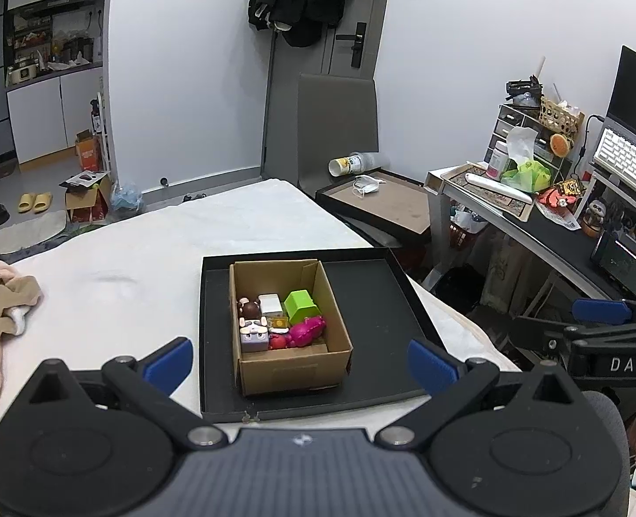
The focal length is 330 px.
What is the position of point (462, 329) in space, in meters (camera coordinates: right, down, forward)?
(0.292, 0.141, 0.606)

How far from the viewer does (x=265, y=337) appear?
48.8cm

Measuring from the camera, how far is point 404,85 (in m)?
1.082

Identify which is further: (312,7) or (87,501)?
(312,7)

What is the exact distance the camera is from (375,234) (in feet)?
2.892

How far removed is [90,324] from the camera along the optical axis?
0.495 meters

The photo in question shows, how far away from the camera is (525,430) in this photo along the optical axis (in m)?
0.053

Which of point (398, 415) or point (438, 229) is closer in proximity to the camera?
point (398, 415)

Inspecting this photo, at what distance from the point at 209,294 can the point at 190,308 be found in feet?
0.151

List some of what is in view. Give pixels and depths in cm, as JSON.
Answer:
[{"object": "white cube", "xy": [271, 304], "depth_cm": 56.2}, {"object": "black tray", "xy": [376, 311], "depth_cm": 62.7}, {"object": "magenta toy", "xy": [305, 330], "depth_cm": 50.8}, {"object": "brown cardboard box", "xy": [292, 368], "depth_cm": 41.3}, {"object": "cluttered desk", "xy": [526, 214], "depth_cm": 56.7}, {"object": "green block", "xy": [300, 304], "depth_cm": 53.1}]

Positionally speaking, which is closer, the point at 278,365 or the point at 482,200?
the point at 278,365

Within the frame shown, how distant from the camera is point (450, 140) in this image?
3.374ft

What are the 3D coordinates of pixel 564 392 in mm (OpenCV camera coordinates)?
(69, 37, 66)

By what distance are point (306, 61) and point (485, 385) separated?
1.686 meters

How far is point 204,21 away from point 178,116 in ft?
1.737

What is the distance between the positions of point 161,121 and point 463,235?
1492mm

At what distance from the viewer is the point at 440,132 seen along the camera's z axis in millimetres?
1047

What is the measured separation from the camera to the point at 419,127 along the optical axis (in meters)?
1.108
